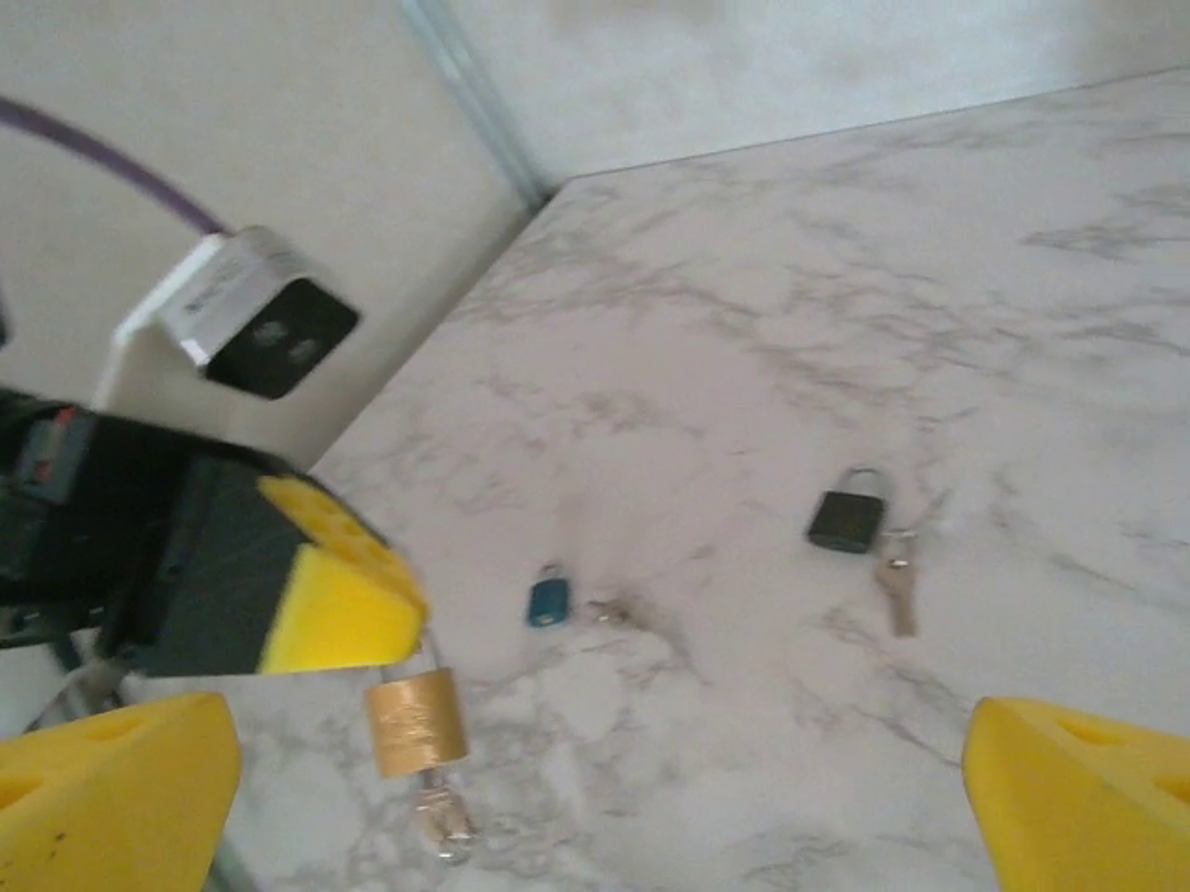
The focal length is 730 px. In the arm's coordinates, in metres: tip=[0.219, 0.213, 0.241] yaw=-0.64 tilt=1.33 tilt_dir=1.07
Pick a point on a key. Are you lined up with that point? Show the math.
Key: at (895, 571)
Spot straight below the gripper: below the picture
Error right in the picture ~ 0.036 m
Error up in the picture ~ 0.175 m
Picture right, in the arm's axes = (cos(yaw), sin(yaw)) = (cos(-0.64), sin(-0.64)) = (0.802, -0.597)
Picture up, in the arm's axes = (-sin(yaw), cos(yaw)) = (0.597, 0.802)
Move = error right * picture right + error up * picture up = 0.036 * (0.802, -0.597) + 0.175 * (0.597, 0.802) = (0.133, 0.119) m
Target = tip + move = (0.219, 0.213) + (0.133, 0.119) = (0.352, 0.332) m
Length of the move = sqrt(0.133**2 + 0.119**2) = 0.178 m
Lined up (within 0.02 m)? 0.178 >= 0.02, so no
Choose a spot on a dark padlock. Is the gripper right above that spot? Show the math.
Dark padlock: at (845, 524)
Spot straight below the gripper: below the picture
Error right in the picture ~ 0.022 m
Error up in the picture ~ 0.200 m
Picture right, in the arm's axes = (cos(yaw), sin(yaw)) = (cos(-0.64), sin(-0.64)) = (0.802, -0.597)
Picture up, in the arm's axes = (-sin(yaw), cos(yaw)) = (0.597, 0.802)
Move = error right * picture right + error up * picture up = 0.022 * (0.802, -0.597) + 0.200 * (0.597, 0.802) = (0.137, 0.147) m
Target = tip + move = (0.219, 0.213) + (0.137, 0.147) = (0.356, 0.360) m
Length of the move = sqrt(0.137**2 + 0.147**2) = 0.201 m
Lined up (within 0.02 m)? 0.201 >= 0.02, so no
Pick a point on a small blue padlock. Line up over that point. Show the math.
Small blue padlock: at (551, 590)
Spot straight below the gripper: below the picture
Error right in the picture ~ -0.147 m
Error up in the picture ~ 0.226 m
Picture right, in the arm's axes = (cos(yaw), sin(yaw)) = (cos(-0.64), sin(-0.64)) = (0.802, -0.597)
Picture up, in the arm's axes = (-sin(yaw), cos(yaw)) = (0.597, 0.802)
Move = error right * picture right + error up * picture up = -0.147 * (0.802, -0.597) + 0.226 * (0.597, 0.802) = (0.017, 0.269) m
Target = tip + move = (0.219, 0.213) + (0.017, 0.269) = (0.236, 0.482) m
Length of the move = sqrt(0.017**2 + 0.269**2) = 0.270 m
Lined up before the move (within 0.02 m)? 0.270 >= 0.02, so no
